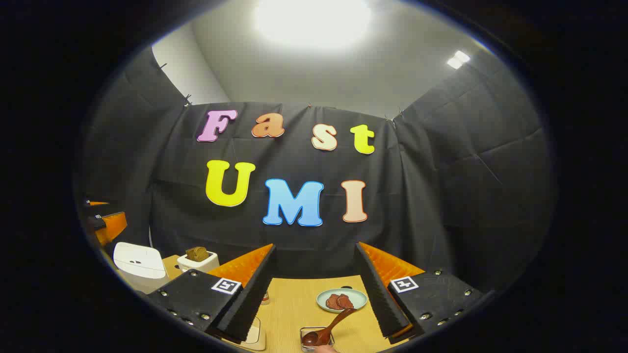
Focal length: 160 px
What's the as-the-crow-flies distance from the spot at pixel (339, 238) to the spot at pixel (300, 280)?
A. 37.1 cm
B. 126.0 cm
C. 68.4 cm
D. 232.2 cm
A. 37.1 cm
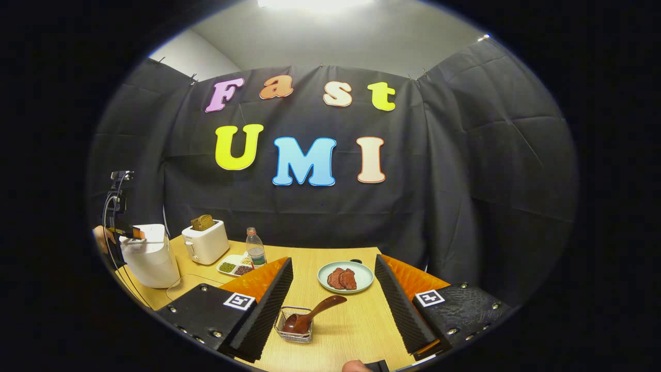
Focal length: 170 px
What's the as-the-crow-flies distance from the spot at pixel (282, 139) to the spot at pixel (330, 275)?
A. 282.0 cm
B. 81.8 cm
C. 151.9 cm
B. 81.8 cm
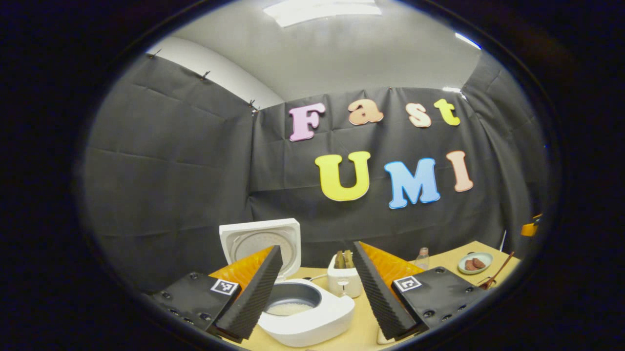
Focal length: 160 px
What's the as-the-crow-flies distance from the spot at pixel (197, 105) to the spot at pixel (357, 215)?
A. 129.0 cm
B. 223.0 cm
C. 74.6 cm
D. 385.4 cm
A. 129.0 cm
